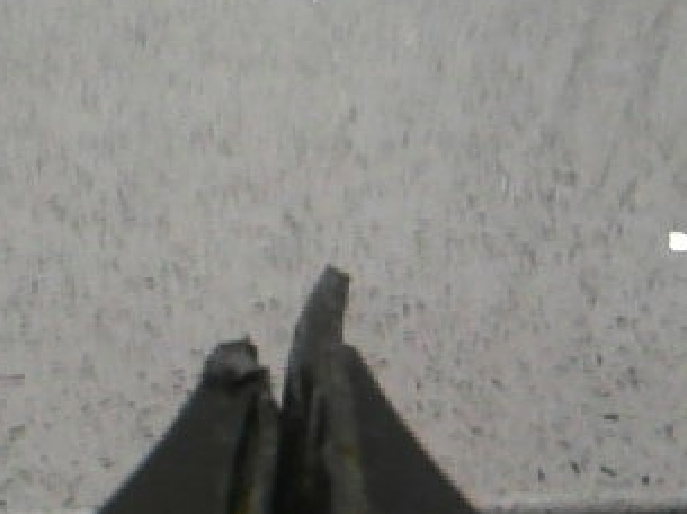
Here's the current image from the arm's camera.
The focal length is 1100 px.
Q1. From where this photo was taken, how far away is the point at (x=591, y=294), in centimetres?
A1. 24.5 cm

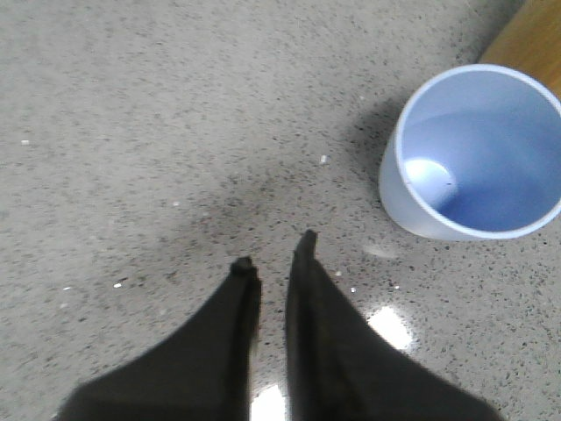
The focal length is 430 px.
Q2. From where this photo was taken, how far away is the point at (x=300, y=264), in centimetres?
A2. 11.8 cm

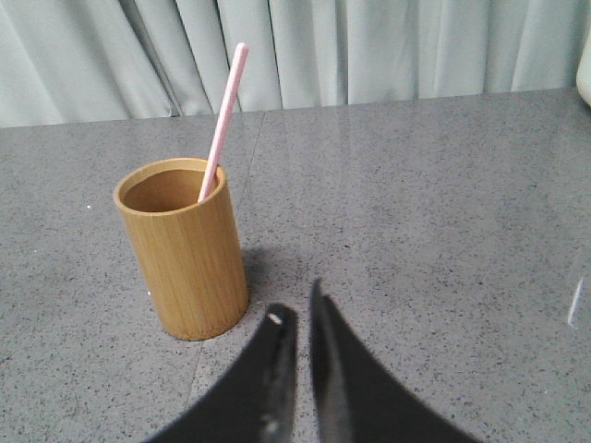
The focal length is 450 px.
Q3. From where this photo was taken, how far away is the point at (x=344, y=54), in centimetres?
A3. 71.6 cm

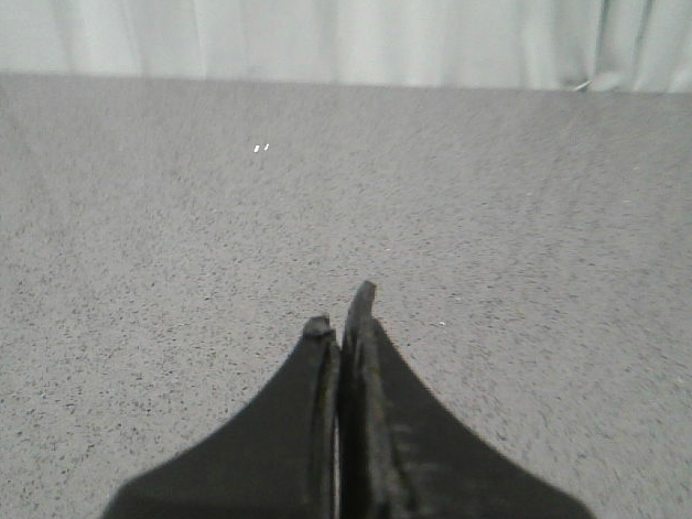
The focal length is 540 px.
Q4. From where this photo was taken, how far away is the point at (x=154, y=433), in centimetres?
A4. 34.3 cm

